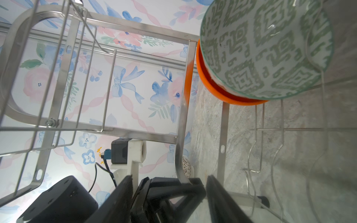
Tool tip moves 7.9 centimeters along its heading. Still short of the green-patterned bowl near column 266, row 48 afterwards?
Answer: Yes
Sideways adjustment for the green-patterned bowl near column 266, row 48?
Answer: 11.7 centimeters to the right.
